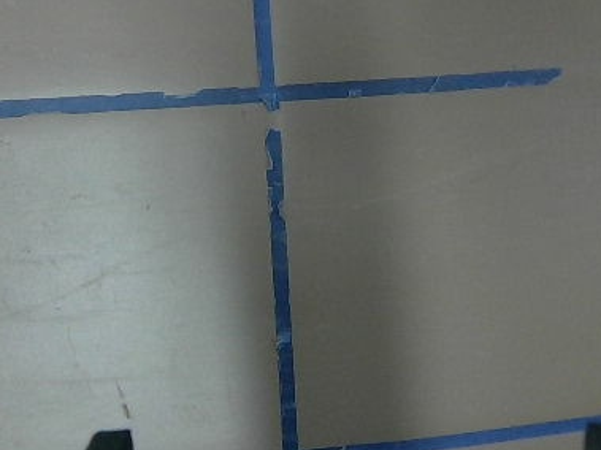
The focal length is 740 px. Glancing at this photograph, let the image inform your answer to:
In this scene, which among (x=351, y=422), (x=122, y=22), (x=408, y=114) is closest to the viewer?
(x=122, y=22)

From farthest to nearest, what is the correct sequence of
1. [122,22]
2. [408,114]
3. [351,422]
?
[351,422] → [408,114] → [122,22]

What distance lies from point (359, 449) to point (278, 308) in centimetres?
11.4

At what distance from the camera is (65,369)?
0.473m

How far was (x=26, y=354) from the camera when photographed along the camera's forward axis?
467 millimetres

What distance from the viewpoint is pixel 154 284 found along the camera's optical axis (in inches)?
18.37

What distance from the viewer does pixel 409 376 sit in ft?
1.639

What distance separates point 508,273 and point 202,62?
0.240 meters

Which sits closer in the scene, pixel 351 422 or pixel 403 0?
pixel 403 0

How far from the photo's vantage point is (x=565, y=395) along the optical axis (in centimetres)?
51.6

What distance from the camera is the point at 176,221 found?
459 mm

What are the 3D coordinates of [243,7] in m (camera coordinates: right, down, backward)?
(-0.034, -0.129, -0.433)

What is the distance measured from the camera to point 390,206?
472 mm

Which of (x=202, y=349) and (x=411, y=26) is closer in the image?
(x=411, y=26)

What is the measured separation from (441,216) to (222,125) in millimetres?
151

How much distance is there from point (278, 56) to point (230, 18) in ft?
0.118

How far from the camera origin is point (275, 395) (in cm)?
49.2

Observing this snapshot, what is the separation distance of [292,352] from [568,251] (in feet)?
0.635

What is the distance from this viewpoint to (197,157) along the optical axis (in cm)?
45.1

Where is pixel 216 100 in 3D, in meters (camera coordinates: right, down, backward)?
(-0.051, -0.075, -0.444)

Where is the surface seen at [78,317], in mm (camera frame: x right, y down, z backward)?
(-138, 57, -466)

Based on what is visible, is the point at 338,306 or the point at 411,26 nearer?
the point at 411,26

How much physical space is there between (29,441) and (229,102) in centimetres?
24.9
